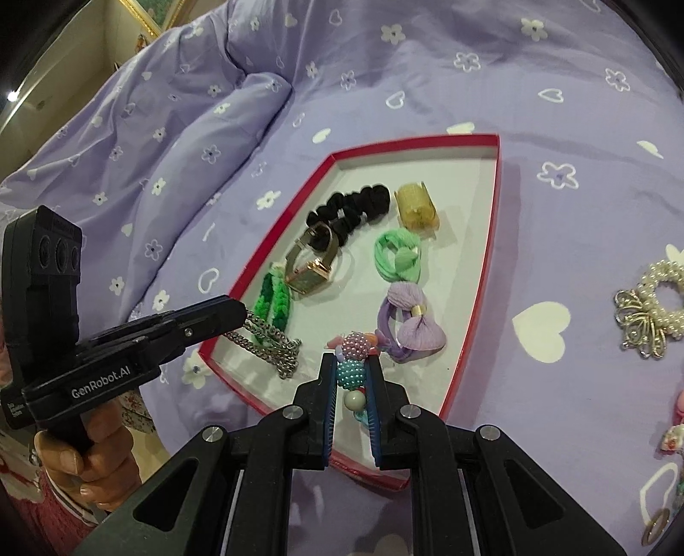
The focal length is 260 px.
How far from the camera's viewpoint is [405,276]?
0.575 ft

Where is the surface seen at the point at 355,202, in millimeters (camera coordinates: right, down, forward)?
(7, -84, 234)

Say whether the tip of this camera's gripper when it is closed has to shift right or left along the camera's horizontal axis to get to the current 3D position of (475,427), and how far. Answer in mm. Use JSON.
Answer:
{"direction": "right", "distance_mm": 63}

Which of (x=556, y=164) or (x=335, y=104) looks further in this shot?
(x=335, y=104)

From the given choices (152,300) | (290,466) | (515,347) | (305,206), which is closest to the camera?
(290,466)

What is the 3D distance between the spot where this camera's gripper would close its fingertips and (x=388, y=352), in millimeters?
33

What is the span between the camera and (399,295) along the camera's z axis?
160mm

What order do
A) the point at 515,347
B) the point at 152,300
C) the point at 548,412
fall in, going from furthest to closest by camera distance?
the point at 152,300 → the point at 515,347 → the point at 548,412

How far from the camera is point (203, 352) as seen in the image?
216mm

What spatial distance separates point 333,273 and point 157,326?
14.8cm

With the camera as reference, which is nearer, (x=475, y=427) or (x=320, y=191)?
(x=475, y=427)

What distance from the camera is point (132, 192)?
18.80 inches

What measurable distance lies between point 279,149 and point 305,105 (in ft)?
0.463

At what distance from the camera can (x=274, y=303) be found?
0.227 metres

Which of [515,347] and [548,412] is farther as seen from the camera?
[515,347]

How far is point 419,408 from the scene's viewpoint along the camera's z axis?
8.0cm

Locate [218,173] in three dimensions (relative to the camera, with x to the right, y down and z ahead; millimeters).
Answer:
(-293, -272, 501)

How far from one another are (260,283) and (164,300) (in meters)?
0.256

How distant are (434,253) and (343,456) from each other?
14.9cm

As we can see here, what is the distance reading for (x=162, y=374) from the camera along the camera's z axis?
287 millimetres

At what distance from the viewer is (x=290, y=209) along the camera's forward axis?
0.914 feet

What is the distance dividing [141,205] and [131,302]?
0.233 meters

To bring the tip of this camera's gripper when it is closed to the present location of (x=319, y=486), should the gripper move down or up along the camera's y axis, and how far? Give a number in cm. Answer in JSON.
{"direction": "down", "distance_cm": 7.1}

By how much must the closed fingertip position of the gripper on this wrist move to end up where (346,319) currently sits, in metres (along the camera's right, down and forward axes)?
(-0.001, -0.017, 0.062)

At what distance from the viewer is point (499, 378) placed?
11.5 cm

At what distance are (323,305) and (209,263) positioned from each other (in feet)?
0.792

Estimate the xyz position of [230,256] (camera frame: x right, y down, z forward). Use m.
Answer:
(-0.158, -0.049, 0.330)
